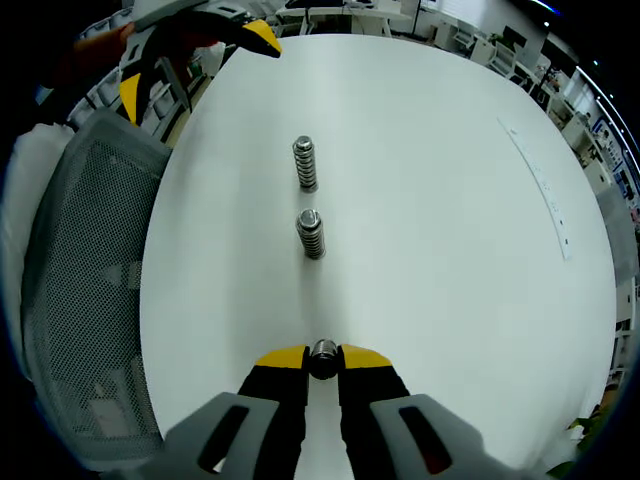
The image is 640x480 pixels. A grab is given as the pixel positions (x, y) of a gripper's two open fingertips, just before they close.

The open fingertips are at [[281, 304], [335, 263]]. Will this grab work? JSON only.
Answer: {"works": false, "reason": "misses"}

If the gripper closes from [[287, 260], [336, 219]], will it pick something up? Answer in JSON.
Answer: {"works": true}

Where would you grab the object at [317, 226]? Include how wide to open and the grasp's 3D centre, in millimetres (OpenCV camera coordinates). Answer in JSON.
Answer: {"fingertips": [[284, 245], [338, 234]], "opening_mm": 37, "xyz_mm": [-9, -5, 143]}

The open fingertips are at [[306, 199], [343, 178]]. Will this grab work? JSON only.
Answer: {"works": false, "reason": "misses"}

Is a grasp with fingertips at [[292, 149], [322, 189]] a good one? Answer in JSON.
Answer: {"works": true}

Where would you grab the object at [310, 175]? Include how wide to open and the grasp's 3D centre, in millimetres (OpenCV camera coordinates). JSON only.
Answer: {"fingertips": [[283, 171], [328, 164]], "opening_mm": 38, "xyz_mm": [-15, -65, 164]}

